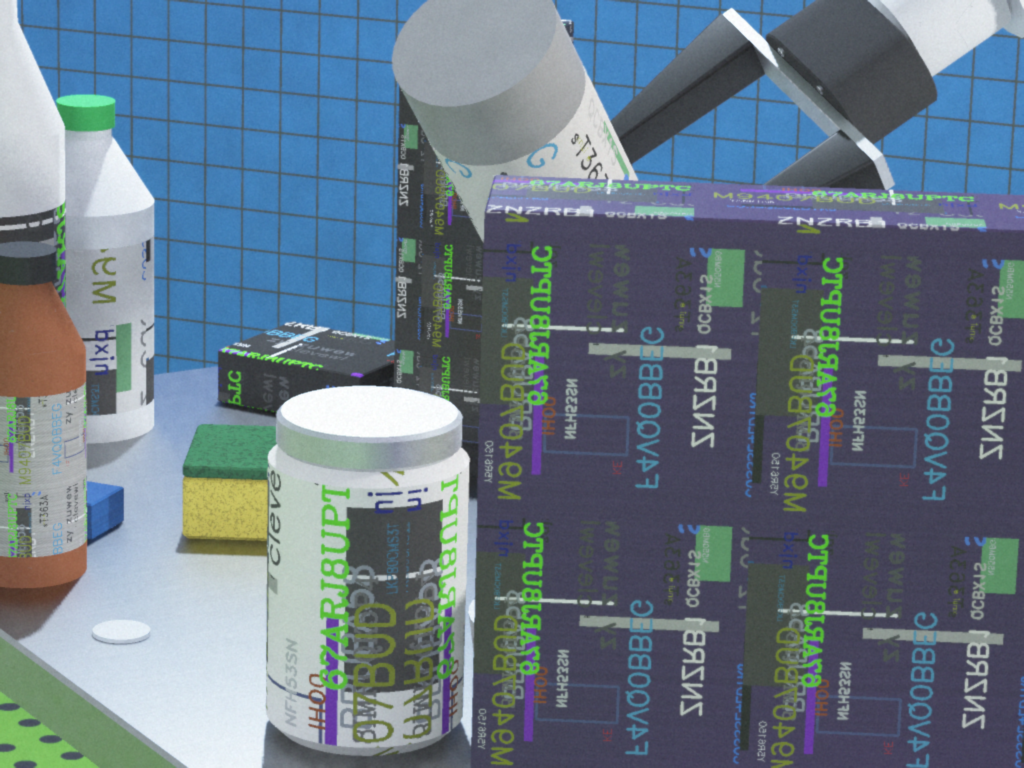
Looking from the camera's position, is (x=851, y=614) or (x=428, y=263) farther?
(x=428, y=263)

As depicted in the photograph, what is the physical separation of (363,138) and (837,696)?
3.23 meters

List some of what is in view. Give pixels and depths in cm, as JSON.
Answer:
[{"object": "coin", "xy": [121, 631], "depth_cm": 164.1}]

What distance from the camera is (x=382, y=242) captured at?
450.6 cm

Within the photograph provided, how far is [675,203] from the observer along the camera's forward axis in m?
1.27

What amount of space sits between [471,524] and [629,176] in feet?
0.73

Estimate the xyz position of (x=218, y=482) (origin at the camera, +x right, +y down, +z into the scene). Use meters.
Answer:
(-0.140, 0.047, 1.765)

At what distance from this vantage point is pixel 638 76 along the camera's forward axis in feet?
14.22

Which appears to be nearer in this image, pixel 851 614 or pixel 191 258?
pixel 851 614

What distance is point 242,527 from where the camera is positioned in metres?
1.77

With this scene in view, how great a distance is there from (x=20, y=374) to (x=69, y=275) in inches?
9.00

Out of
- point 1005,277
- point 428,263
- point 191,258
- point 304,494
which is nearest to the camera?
point 1005,277

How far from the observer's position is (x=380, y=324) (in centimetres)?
453.5

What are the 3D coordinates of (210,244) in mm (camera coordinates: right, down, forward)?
(-374, -173, 4592)

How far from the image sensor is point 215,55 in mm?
4524

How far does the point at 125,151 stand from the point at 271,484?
3.14 meters

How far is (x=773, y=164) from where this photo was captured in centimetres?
430.1

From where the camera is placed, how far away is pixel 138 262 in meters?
1.91
